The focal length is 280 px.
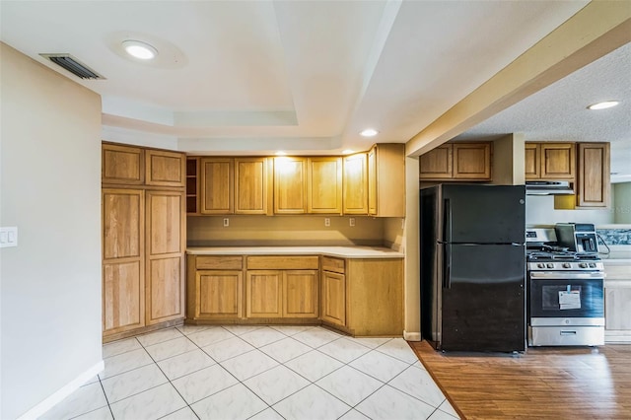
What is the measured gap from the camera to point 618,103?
2.09 meters

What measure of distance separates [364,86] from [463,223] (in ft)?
5.44

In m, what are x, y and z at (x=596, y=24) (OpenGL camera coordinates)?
(1.00, 0.66, -1.00)

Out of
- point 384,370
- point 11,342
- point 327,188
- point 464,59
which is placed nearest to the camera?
point 464,59

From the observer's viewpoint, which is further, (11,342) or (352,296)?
(352,296)

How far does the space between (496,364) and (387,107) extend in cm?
241

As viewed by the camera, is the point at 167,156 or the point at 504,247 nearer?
the point at 504,247

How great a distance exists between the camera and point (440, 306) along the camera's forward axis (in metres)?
2.69

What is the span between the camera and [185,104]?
104 inches

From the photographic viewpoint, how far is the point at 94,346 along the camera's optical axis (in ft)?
7.33

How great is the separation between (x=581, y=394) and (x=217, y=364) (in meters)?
2.84

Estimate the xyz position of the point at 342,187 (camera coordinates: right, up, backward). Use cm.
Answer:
(34, 28, -355)

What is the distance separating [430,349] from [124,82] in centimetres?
355

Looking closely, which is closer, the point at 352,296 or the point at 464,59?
the point at 464,59

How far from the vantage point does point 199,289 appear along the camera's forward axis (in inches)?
130

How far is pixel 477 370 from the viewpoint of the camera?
2.40 m

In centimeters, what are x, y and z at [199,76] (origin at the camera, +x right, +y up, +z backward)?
(-87, 100, -211)

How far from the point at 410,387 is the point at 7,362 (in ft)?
8.55

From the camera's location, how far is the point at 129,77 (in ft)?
6.83

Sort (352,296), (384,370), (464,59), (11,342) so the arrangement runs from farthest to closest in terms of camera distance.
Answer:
1. (352,296)
2. (384,370)
3. (11,342)
4. (464,59)

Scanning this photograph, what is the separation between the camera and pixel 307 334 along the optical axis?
10.1 feet

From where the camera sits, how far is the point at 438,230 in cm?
276

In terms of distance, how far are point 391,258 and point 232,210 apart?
2027 millimetres
